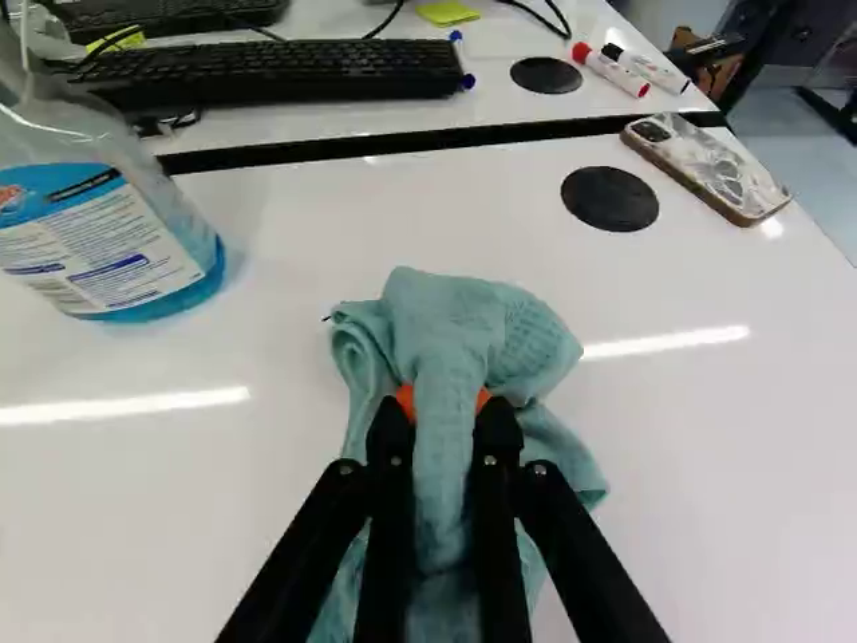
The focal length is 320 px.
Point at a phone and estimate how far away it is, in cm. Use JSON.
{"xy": [725, 177], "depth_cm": 30.4}
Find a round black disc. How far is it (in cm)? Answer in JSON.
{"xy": [605, 197], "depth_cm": 30.0}
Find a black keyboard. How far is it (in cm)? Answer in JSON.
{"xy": [255, 73], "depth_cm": 33.2}
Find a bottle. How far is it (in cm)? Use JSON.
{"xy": [102, 235], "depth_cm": 17.1}
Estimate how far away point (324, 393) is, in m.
0.208
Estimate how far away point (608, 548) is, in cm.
9.5
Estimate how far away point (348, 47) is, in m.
0.374
